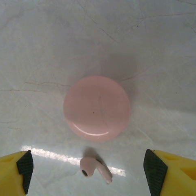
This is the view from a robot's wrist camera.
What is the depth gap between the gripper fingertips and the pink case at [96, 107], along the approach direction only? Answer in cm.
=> 3.0 cm
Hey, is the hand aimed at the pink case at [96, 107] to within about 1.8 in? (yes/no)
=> yes
